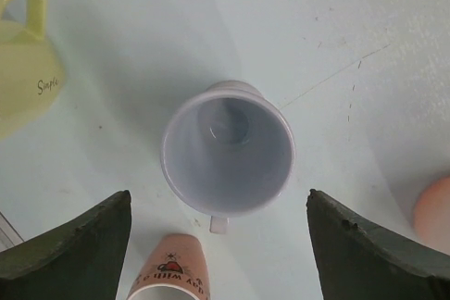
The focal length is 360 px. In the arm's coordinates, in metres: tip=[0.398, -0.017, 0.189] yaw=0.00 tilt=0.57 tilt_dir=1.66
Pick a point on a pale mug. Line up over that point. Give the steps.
Pale mug: pixel (228, 148)
Spot straight below the gripper: (229, 114)
Offset right in the image ≈ -0.001 m
Offset up in the image ≈ -0.028 m
Image right, in the arm's axes = (cos(yaw), sin(yaw)) = (cos(0.00), sin(0.00)) = (1.000, 0.000)
Image up, in the arm's axes = (-sin(yaw), cos(yaw)) = (0.000, 1.000)
Move = offset right · image right + offset up · image up = -0.001 · (1.000, 0.000) + (-0.028) · (0.000, 1.000) = (-0.001, -0.028) m
New position = tip + move = (0.398, -0.017) + (-0.001, -0.028) = (0.397, -0.045) m
Length of the move = √((-0.001)² + (-0.028)²) = 0.028 m
Lined up to begin with (within 0.02 m)? 0.028 ≥ 0.02, so no
